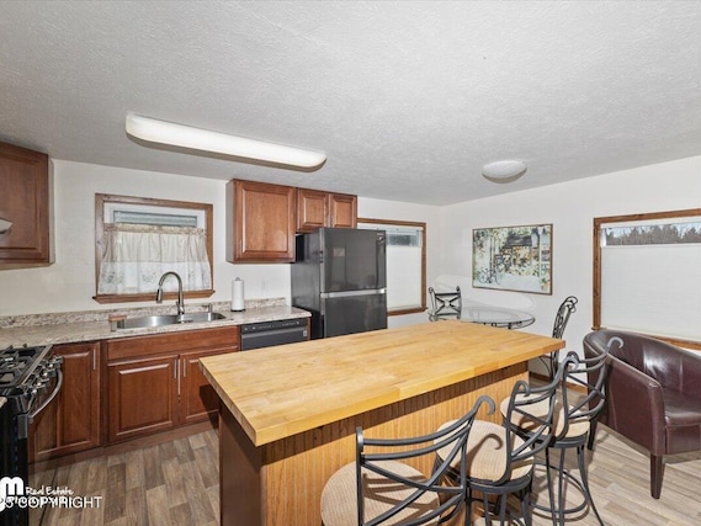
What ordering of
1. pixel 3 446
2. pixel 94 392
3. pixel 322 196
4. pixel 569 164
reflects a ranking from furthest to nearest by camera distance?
pixel 322 196, pixel 569 164, pixel 94 392, pixel 3 446

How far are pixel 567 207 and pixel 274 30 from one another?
3.67 m

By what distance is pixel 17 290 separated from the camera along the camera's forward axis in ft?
8.80

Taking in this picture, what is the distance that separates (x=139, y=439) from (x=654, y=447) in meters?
3.71

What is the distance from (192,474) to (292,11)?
9.29 feet

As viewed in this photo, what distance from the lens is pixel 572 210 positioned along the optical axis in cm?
353

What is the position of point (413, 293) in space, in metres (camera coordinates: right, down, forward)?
(1.00, 0.48, 4.93)

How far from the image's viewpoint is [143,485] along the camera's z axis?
7.20 feet

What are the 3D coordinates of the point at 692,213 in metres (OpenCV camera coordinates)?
(3.03, -0.43, 2.68)

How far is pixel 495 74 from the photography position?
4.85 feet

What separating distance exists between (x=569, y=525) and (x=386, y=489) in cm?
145

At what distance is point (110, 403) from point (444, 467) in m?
2.70

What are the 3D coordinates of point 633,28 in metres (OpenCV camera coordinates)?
(1.09, -0.90, 1.18)

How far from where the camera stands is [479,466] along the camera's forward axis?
1274mm

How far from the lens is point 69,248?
9.41 feet

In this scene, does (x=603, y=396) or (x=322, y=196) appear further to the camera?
(x=322, y=196)

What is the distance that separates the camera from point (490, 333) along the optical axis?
2.08 m

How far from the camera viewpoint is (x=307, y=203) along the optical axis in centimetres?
371

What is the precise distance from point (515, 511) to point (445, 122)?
7.94ft

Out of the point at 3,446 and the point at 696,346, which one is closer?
the point at 3,446

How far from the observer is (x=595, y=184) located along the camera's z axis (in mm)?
3329

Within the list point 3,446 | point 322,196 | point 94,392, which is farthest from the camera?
point 322,196

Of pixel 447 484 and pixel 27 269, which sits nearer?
pixel 447 484
